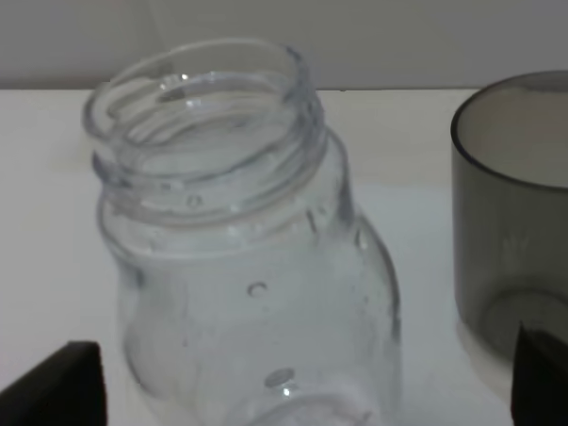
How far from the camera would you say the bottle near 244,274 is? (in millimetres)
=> 295 mm from the camera.
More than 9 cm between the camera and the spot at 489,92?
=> Yes
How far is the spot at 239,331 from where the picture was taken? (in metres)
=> The camera is 0.264 m from the spot at 239,331.
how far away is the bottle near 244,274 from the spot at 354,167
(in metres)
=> My estimate is 0.110 m.
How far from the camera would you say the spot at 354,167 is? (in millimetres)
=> Looks like 359 mm.
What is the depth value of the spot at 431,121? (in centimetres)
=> Roughly 38.9 cm.
